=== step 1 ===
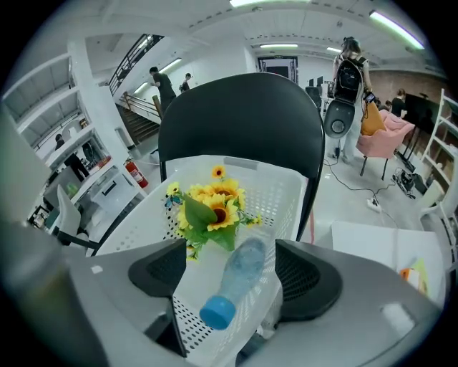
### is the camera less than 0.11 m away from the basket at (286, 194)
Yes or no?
No

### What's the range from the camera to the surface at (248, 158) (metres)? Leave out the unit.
0.219

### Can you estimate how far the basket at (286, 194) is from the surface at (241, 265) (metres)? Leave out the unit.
0.189

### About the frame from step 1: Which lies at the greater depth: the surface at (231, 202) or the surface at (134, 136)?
surface at (134, 136)

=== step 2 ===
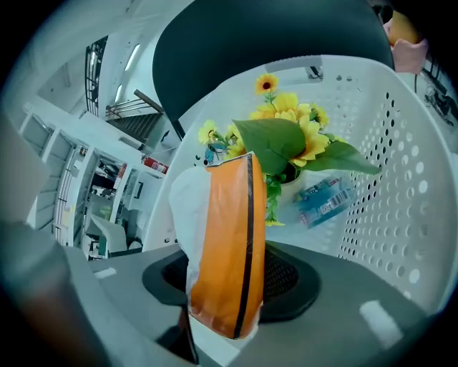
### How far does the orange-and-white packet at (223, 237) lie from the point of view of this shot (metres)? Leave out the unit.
0.068

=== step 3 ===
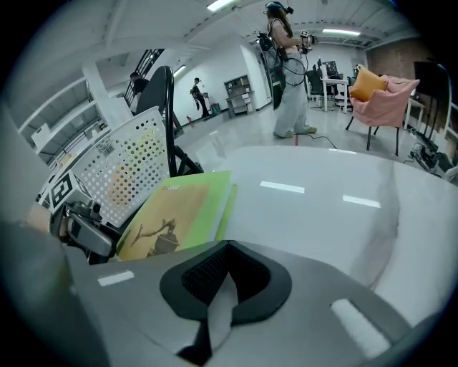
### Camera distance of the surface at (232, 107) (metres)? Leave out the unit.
3.378

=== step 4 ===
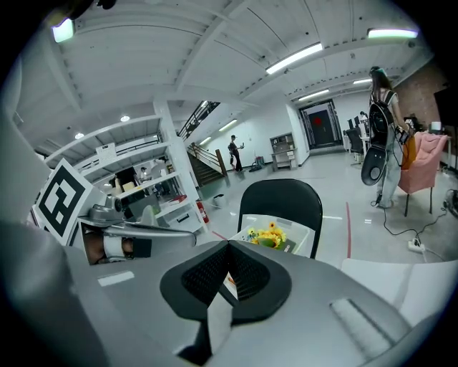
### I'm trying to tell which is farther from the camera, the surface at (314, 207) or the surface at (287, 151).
surface at (287, 151)

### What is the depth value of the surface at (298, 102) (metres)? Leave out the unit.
3.604

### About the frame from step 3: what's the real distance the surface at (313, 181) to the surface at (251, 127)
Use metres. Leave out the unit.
2.139

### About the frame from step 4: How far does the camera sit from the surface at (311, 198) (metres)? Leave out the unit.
0.362

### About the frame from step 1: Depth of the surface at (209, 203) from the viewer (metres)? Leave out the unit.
0.221

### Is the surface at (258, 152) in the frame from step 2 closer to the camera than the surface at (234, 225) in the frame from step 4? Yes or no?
Yes

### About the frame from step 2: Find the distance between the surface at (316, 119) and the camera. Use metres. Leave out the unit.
0.104

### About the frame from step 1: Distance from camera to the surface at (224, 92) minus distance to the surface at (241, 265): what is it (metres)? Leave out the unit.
-0.031

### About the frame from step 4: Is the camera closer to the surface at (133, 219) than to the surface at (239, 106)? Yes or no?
Yes

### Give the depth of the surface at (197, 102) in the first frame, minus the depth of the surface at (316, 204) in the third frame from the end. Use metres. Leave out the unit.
0.073

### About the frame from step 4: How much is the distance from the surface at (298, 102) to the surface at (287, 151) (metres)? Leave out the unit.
2.732

